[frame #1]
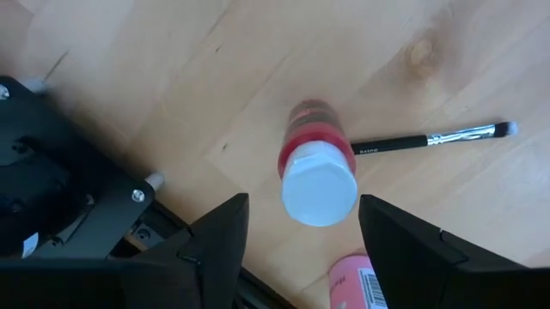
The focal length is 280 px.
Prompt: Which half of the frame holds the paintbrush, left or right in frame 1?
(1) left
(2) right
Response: 2

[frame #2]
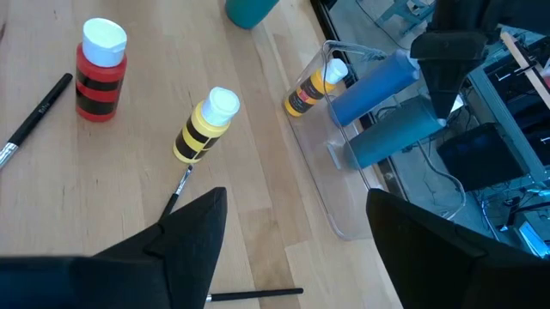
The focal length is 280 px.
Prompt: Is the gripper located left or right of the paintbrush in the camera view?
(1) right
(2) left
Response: 1

